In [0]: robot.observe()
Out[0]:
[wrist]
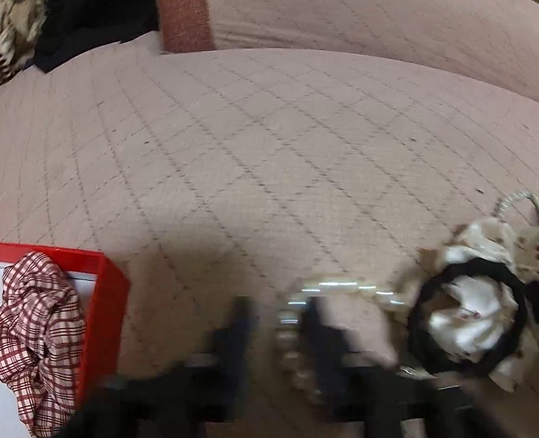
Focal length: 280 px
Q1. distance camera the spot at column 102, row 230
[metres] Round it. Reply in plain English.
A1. 0.15 m, roughly.

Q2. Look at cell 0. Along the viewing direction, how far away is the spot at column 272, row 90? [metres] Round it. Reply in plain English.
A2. About 0.23 m.

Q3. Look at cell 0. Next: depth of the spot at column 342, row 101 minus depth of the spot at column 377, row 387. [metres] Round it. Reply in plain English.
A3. Close to 0.15 m.

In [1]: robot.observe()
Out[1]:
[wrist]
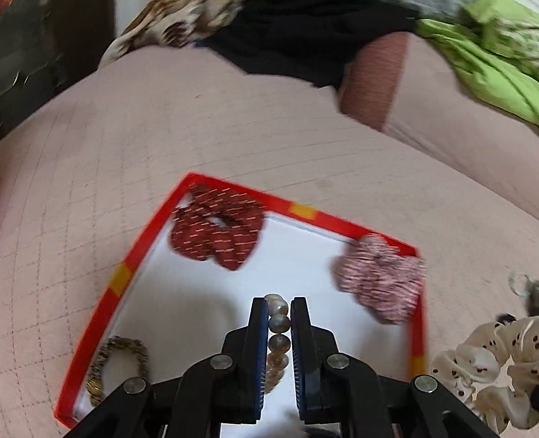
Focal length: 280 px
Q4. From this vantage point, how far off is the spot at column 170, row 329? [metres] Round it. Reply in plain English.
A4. The depth is 0.20 m.

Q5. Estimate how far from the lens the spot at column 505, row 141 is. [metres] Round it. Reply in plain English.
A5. Around 0.43 m.

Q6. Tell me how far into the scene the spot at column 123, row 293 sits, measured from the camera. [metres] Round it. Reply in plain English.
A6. About 0.21 m from the camera.

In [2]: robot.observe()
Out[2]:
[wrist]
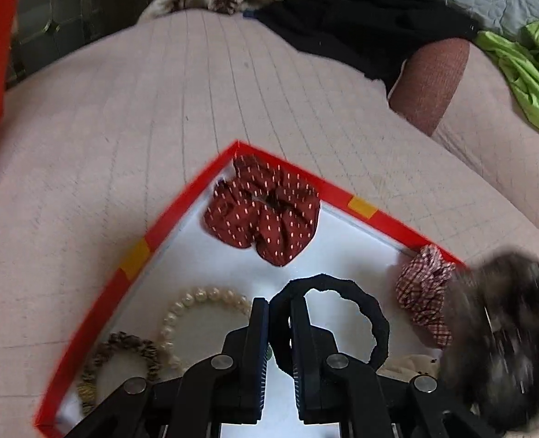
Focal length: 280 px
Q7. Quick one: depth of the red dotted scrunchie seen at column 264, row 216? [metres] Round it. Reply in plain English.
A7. Roughly 0.19 m.

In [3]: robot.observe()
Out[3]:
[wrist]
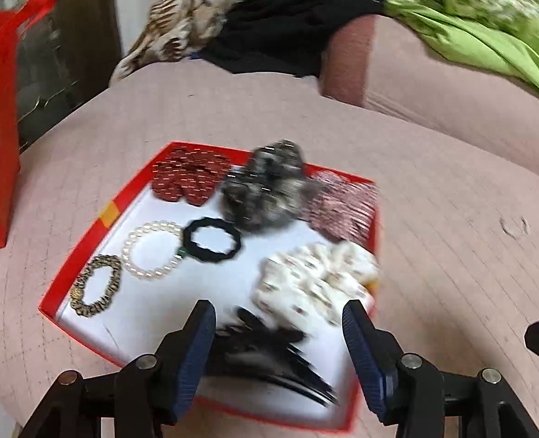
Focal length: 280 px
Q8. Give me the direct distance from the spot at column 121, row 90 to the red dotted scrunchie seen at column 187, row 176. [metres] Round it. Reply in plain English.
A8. 0.49 m or so.

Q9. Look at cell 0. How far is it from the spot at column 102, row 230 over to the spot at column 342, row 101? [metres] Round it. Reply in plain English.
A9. Estimated: 0.20 m.

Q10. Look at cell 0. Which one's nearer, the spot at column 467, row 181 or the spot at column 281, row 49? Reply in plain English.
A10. It looks like the spot at column 467, row 181 is nearer.

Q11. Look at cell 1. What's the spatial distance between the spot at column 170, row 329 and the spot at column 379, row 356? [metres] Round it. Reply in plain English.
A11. Somewhere around 0.18 m.

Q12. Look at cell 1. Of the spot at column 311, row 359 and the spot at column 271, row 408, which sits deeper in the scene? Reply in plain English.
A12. Looks like the spot at column 271, row 408.

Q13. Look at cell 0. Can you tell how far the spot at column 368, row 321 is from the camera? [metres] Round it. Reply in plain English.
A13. About 0.12 m.

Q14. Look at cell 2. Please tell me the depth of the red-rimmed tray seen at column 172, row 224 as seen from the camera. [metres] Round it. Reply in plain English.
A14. It's roughly 0.19 m from the lens.

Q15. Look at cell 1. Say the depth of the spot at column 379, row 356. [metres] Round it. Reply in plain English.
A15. The depth is 0.22 m.

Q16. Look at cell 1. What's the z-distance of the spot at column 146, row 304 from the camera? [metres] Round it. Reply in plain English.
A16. The camera is 0.21 m from the spot at column 146, row 304.

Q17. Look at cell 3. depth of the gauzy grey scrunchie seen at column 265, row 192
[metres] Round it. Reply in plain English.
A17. It's about 0.25 m away.

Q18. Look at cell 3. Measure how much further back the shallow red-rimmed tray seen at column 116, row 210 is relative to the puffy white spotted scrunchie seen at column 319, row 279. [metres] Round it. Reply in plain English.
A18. by 0.06 m

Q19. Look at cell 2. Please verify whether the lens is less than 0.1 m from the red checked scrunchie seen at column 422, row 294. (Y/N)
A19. N

